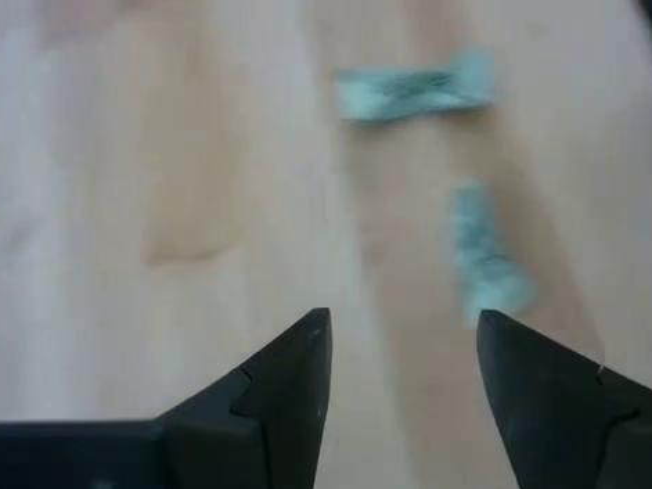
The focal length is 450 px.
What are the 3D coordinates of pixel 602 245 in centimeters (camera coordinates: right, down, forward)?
(10.1, 0.0, 15.5)

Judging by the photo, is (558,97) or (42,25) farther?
(42,25)

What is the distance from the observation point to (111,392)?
0.180 metres

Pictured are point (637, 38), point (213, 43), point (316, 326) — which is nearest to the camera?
point (316, 326)

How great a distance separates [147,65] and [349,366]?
162 mm

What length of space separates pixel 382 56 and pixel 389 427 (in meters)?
0.149

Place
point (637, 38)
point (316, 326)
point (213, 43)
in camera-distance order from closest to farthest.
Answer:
1. point (316, 326)
2. point (637, 38)
3. point (213, 43)

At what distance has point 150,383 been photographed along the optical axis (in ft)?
0.584

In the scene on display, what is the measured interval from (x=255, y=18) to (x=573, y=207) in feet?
0.524

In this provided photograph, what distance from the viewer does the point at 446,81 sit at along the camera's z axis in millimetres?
180

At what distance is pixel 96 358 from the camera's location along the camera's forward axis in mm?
185

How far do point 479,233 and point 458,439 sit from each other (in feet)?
0.241

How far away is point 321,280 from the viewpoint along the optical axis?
174mm

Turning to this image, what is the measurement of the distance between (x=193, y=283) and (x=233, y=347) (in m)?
0.031

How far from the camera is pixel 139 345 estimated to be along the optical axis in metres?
0.182

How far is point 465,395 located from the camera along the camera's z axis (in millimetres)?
154

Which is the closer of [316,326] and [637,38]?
[316,326]

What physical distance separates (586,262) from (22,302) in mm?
225

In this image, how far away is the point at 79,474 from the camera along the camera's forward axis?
0.038 m

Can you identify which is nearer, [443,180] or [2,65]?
[443,180]

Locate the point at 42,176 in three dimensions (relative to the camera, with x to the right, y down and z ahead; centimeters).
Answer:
(-12.5, -3.0, 21.0)

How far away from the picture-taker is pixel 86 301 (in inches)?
7.53

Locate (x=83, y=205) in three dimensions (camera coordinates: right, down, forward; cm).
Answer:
(-10.4, -1.7, 20.2)
